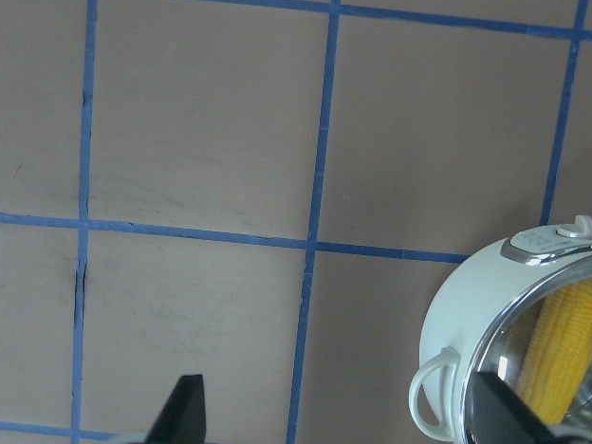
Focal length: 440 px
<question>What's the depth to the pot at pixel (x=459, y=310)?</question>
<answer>It's roughly 38.6 centimeters from the lens.</answer>
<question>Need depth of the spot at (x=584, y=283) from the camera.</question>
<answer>37.2 centimeters or so.</answer>
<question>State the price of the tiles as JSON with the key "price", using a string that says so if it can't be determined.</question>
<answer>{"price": "can't tell from the photo"}</answer>
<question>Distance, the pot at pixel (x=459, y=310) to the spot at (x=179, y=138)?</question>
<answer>~31.8 centimeters</answer>
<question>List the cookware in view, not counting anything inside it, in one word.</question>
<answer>Pot</answer>
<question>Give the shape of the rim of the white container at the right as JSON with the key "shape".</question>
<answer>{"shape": "round"}</answer>
